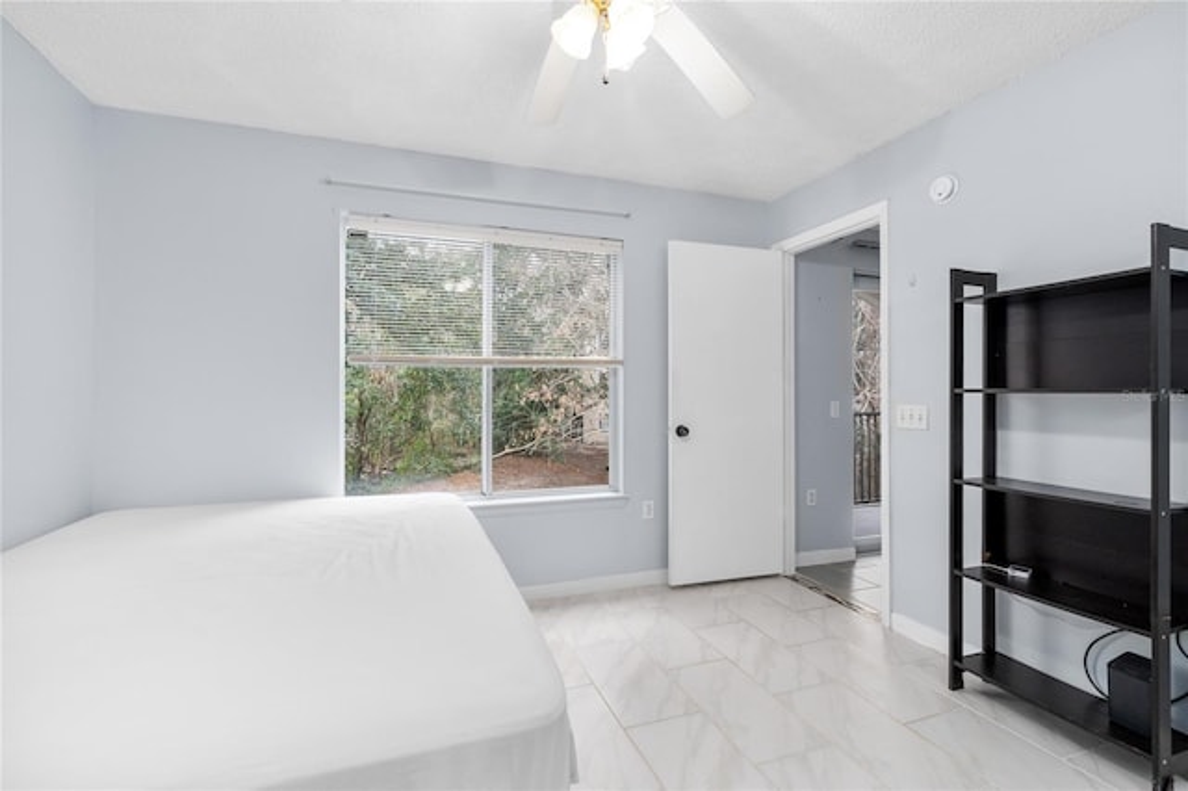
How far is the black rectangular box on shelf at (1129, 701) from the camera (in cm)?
173.1
